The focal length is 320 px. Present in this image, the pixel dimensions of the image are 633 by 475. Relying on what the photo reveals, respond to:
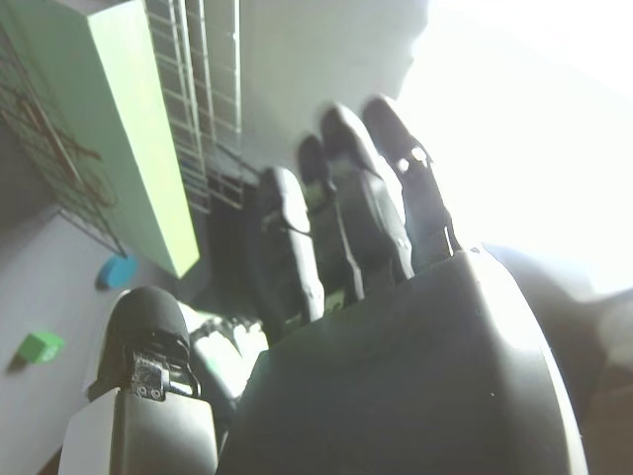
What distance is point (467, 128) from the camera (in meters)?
0.369

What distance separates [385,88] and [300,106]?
104mm

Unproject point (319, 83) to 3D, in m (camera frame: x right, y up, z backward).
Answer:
(-0.017, 0.184, -0.364)

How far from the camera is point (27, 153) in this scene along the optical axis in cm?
26.2

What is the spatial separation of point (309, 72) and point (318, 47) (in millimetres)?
28

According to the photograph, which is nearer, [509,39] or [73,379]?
[509,39]

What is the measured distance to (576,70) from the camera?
300mm

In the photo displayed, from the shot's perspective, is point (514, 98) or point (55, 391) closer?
point (514, 98)

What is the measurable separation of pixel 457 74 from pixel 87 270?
1.589 feet

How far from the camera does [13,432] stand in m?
0.426

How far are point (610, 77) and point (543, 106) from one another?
2.28 inches

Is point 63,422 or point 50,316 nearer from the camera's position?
point 50,316

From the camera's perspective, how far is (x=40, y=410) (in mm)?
452

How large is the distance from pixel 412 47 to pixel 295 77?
0.132 meters

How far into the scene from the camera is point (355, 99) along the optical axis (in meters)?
0.366

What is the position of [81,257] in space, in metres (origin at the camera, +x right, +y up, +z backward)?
(-0.301, -0.014, -0.378)

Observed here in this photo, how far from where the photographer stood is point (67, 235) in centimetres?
34.2

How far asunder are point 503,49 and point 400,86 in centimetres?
10.1

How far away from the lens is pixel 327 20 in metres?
0.318

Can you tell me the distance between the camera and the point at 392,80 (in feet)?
1.129

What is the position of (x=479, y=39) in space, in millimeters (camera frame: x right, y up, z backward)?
(136, 195, -299)
